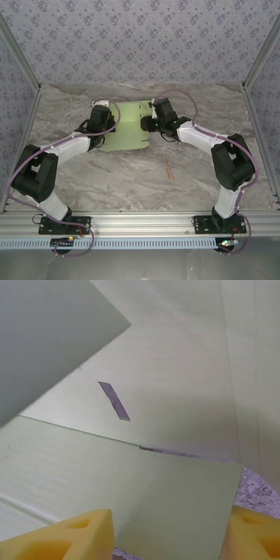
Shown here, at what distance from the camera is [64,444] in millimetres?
148

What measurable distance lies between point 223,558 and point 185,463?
0.120 feet

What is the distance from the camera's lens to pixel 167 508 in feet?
0.34

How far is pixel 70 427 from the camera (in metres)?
0.15

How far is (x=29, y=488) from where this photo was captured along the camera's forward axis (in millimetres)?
138

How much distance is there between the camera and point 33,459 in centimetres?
14.9

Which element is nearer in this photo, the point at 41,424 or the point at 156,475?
the point at 156,475

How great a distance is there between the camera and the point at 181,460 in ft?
0.37

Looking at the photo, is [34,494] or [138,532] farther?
[34,494]

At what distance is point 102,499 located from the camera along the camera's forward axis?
0.385 ft

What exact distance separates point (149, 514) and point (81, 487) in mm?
36

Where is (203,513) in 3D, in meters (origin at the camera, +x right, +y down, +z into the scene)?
(0.020, 0.030, 0.093)

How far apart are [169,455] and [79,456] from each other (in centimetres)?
4.4

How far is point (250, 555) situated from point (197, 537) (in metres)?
0.03

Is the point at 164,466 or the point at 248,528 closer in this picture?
the point at 248,528

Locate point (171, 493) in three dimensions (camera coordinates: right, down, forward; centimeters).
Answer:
(1.2, 2.7, 10.6)

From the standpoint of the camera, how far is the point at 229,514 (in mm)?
82

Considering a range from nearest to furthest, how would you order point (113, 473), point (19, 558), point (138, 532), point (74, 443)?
point (19, 558)
point (138, 532)
point (113, 473)
point (74, 443)

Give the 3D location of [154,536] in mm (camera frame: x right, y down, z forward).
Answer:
(5, 38, 97)

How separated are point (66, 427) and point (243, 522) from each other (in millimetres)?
105

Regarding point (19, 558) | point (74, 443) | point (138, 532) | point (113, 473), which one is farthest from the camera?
point (74, 443)

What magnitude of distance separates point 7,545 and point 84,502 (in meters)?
0.05

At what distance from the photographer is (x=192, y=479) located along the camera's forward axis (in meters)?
0.11
